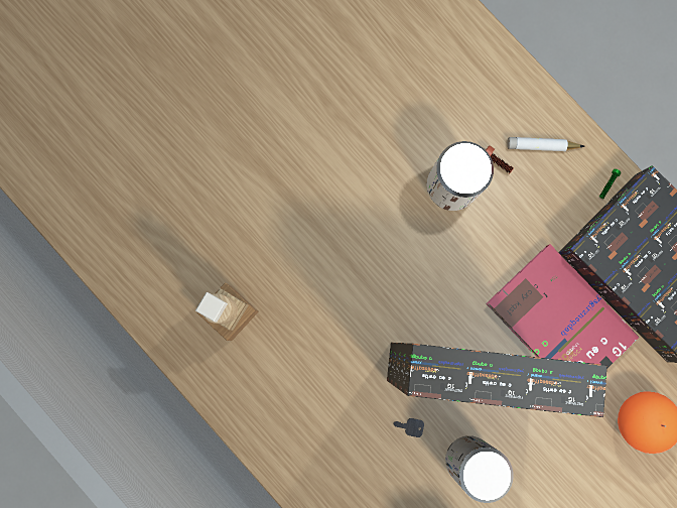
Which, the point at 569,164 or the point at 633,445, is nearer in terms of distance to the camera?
the point at 633,445

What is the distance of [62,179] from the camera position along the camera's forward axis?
1.08 m

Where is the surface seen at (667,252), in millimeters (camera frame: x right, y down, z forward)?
(443, -2, 1014)

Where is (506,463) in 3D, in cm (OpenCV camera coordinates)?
(20.4, 25.4, 92.0)

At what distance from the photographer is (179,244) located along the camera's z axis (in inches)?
42.05

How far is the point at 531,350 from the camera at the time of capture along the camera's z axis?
105.6cm

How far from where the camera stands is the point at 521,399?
0.77 m

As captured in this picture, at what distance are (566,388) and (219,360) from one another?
0.49 meters

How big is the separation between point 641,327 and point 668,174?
41.46 inches

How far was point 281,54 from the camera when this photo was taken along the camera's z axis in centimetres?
110.0

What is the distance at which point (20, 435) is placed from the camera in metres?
1.85

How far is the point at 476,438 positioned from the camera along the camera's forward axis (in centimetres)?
100.6

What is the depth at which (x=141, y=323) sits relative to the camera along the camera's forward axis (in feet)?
3.46

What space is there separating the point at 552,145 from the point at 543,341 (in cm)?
27.7

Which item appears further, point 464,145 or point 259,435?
point 259,435

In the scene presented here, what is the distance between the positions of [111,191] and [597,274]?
2.233 ft

